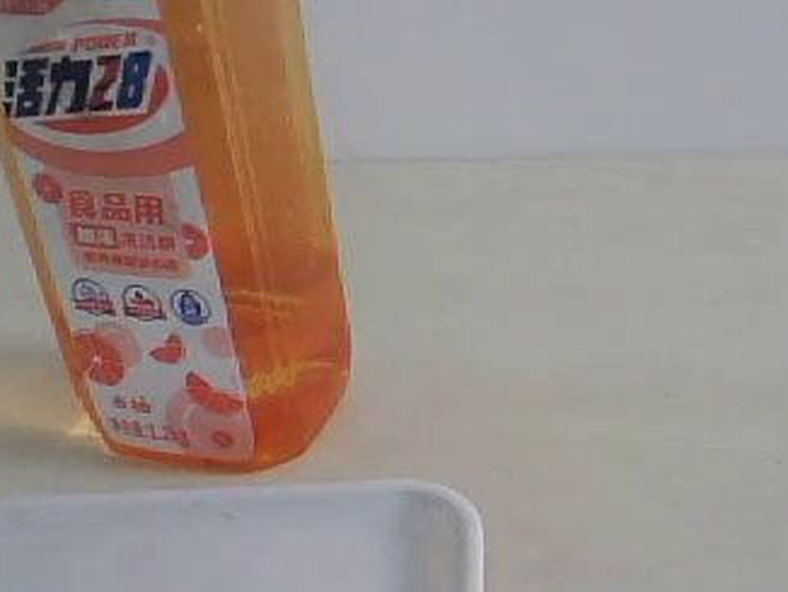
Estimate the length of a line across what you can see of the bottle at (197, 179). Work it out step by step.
Actual size ~ 9.6 cm
Endpoints: (19, 208), (322, 160)
Apparent size = sqrt((322 - 19)**2 + (208 - 160)**2) = 307 px
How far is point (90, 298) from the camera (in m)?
0.392
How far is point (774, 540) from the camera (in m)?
0.406
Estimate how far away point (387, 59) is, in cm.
63.3
